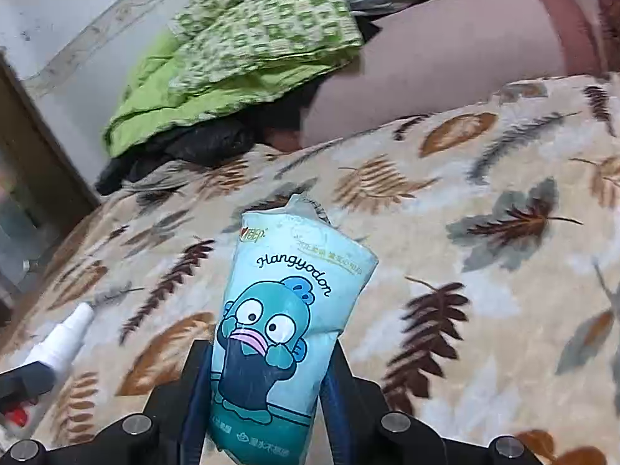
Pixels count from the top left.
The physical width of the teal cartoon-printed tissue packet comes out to three centimetres.
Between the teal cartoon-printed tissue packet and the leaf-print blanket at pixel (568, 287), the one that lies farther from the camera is the leaf-print blanket.
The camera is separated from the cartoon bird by ten centimetres.
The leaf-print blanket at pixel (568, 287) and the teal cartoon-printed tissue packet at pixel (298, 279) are thirty centimetres apart.
